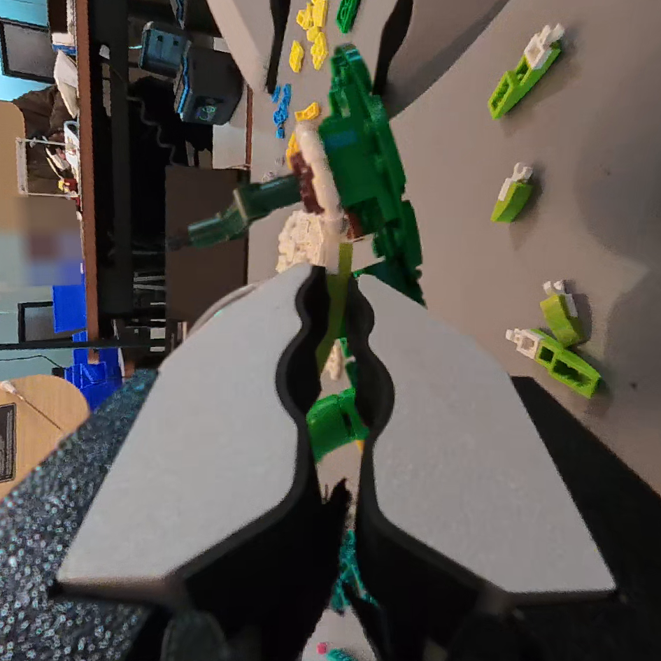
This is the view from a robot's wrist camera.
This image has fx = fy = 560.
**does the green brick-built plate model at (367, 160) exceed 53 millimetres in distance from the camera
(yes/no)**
Yes

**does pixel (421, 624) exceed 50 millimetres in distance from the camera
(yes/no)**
Yes

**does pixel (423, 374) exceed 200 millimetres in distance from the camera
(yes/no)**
No

